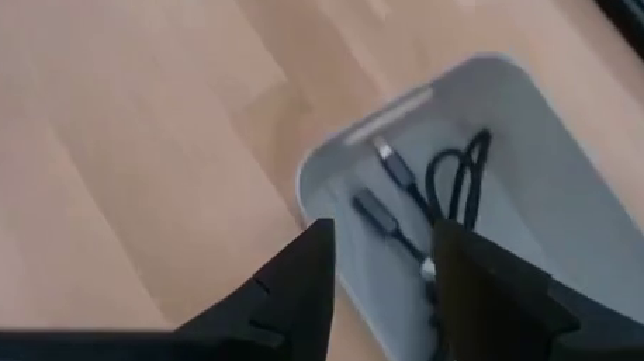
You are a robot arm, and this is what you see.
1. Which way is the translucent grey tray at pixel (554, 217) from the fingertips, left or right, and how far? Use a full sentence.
To line the gripper up with the translucent grey tray at pixel (554, 217), it needs to move 12 centimeters to the right.
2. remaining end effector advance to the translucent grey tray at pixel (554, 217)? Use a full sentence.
Looking down the gripper's axis, the fingertips are behind the translucent grey tray at pixel (554, 217) by 16 centimeters.
